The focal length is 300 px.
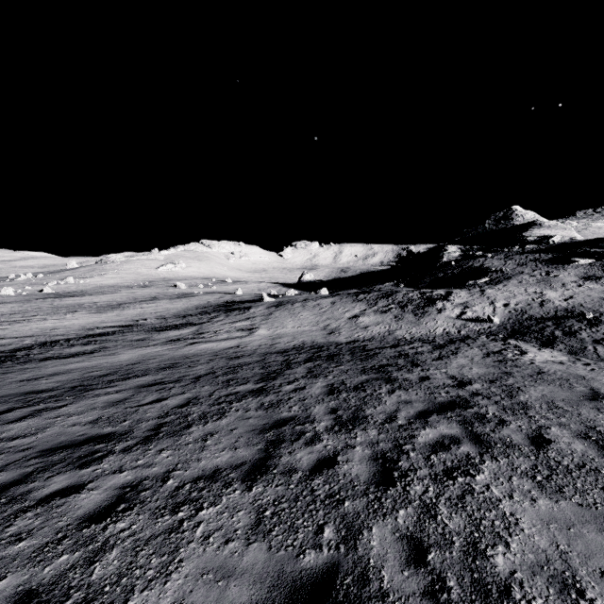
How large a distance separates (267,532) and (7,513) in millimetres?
3790

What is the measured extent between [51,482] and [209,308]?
32.2m

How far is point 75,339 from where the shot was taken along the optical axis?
20.5 metres

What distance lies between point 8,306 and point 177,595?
169ft

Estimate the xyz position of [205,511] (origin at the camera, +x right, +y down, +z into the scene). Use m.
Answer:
(-1.34, 2.91, 4.18)

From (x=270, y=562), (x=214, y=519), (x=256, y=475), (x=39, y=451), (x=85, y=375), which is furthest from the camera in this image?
(x=85, y=375)

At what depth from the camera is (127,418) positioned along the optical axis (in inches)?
299

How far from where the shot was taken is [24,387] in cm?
1073

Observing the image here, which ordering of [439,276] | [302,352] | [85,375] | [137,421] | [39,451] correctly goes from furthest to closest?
[439,276] → [302,352] → [85,375] → [137,421] → [39,451]

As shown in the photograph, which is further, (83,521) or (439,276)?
(439,276)

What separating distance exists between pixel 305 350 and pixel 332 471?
1053cm

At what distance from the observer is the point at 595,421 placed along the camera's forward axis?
6.46 m

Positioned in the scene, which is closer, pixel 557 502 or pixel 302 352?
pixel 557 502

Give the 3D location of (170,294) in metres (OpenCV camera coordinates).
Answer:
(-23.16, -1.25, 53.12)

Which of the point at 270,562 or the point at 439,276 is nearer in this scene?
the point at 270,562

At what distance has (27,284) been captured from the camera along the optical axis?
69625mm

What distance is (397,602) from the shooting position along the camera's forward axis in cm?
286

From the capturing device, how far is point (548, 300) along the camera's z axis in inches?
864

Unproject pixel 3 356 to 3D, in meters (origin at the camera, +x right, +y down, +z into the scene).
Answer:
(-16.03, 2.91, 16.20)

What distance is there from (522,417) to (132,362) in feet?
48.5

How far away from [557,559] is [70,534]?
5747 mm

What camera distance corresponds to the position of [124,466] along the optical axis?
5395 mm

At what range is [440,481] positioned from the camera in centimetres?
460
